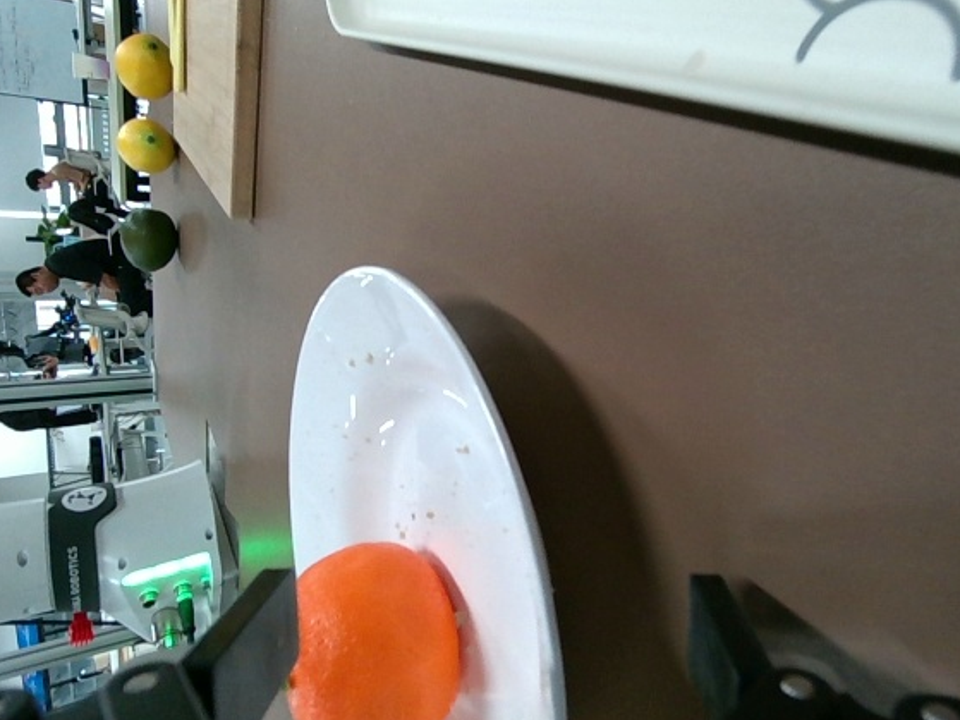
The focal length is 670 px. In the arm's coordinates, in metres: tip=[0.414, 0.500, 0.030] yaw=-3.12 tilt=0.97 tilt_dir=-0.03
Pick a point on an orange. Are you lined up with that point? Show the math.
Orange: pixel (375, 677)
Going straight down, the gripper lands at: (616, 552)
Offset right in the image: about -0.060 m
Offset up in the image: about -0.049 m
Image right, in the arm's axes = (cos(yaw), sin(yaw)) = (cos(-3.12), sin(-3.12)) = (-1.000, -0.022)
Image up, in the arm's axes = (-sin(yaw), cos(yaw)) = (0.022, -1.000)
Move = offset right * image right + offset up * image up = -0.060 * (-1.000, -0.022) + (-0.049) * (0.022, -1.000) = (0.059, 0.050) m
Goal = tip + move = (0.414, 0.500) + (0.059, 0.050) = (0.473, 0.550) m
Length of the move = sqrt(0.059^2 + 0.050^2) = 0.077 m
Lined up (within 0.02 m)? 0.077 >= 0.02, so no
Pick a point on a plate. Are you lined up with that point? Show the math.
Plate: pixel (402, 456)
Going straight down, the gripper lands at: (616, 552)
Offset right in the image: about -0.123 m
Offset up in the image: about 0.006 m
Image right, in the arm's axes = (cos(yaw), sin(yaw)) = (cos(-3.12), sin(-3.12)) = (-1.000, -0.022)
Image up, in the arm's axes = (-sin(yaw), cos(yaw)) = (0.022, -1.000)
Move = offset right * image right + offset up * image up = -0.123 * (-1.000, -0.022) + 0.006 * (0.022, -1.000) = (0.123, -0.003) m
Goal = tip + move = (0.414, 0.500) + (0.123, -0.003) = (0.537, 0.497) m
Length of the move = sqrt(0.123^2 + (-0.003)^2) = 0.123 m
Lined up (within 0.02 m)? 0.123 >= 0.02, so no
